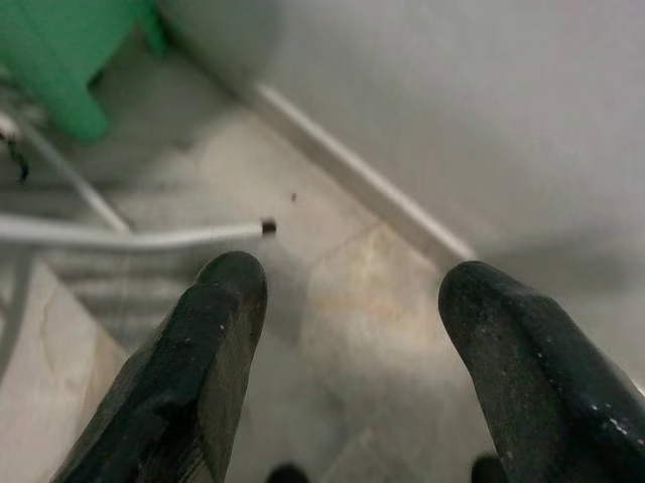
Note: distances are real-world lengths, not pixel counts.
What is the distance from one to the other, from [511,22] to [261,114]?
58.0 centimetres

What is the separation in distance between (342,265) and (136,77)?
0.606 metres

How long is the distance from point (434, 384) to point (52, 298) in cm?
66.8

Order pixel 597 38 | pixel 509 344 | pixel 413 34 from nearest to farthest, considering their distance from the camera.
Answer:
1. pixel 509 344
2. pixel 597 38
3. pixel 413 34

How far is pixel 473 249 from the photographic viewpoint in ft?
2.146

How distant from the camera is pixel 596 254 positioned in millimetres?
469

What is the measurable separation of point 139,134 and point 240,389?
2.894 ft

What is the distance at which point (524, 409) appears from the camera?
2.61 inches

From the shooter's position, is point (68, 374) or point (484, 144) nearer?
point (484, 144)

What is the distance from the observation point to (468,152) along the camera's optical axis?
0.510 m

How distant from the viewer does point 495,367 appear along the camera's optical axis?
7.7 cm

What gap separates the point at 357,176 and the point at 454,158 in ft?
0.793

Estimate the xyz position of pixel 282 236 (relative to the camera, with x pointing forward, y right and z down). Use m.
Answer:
(0.773, -0.083, -0.006)

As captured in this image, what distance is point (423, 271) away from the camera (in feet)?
2.466

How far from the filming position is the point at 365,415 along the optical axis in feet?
2.129

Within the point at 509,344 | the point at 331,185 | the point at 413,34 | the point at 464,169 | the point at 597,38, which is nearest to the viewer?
the point at 509,344

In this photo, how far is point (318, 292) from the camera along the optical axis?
2.391ft

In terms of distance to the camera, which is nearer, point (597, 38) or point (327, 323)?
point (597, 38)

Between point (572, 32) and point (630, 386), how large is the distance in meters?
0.365

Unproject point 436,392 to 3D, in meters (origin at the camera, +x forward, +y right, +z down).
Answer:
(0.667, 0.180, 0.250)

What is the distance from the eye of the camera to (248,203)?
0.801 meters

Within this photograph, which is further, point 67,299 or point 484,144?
point 67,299

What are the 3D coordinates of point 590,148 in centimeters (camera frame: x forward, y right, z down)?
(38.8, 25.2, -8.8)
